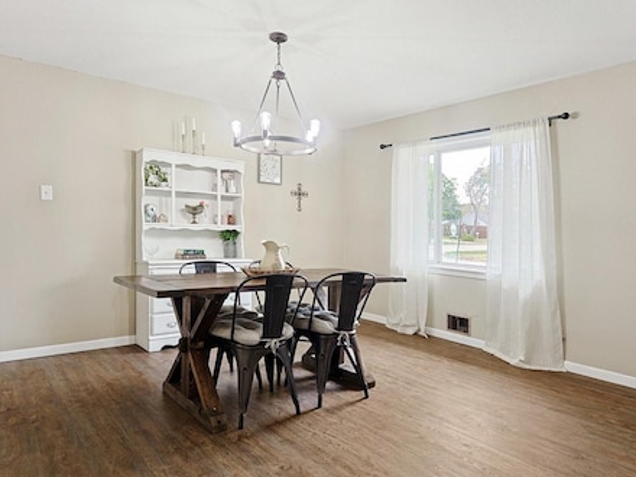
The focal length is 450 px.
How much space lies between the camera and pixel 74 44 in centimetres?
337

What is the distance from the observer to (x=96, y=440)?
2.35 metres

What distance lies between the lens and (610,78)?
3403mm

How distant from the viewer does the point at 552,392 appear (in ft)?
10.3

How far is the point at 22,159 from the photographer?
3752 millimetres

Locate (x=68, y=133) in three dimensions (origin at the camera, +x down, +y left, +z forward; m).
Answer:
(-0.90, 2.15, 3.96)

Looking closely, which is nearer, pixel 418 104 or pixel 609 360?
pixel 609 360

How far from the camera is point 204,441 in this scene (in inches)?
92.5

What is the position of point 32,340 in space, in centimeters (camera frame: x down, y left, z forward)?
(85, 237, 381)

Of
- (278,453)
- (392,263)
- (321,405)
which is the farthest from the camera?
(392,263)

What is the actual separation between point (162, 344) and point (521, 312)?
10.4 feet

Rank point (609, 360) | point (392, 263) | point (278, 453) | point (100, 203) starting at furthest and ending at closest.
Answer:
point (392, 263), point (100, 203), point (609, 360), point (278, 453)

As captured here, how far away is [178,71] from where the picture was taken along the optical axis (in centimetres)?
391

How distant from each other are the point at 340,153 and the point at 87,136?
9.75 feet

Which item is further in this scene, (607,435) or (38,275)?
(38,275)

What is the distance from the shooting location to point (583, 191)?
355 cm

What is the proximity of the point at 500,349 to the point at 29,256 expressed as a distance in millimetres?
4101

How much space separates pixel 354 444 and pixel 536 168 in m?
2.76

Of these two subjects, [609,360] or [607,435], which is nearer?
[607,435]

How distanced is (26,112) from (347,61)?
2655mm

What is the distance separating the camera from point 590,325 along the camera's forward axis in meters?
3.51

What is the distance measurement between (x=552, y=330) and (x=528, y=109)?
1.92 meters

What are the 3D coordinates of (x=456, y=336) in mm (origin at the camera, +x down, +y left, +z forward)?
(993, -1409, 4522)
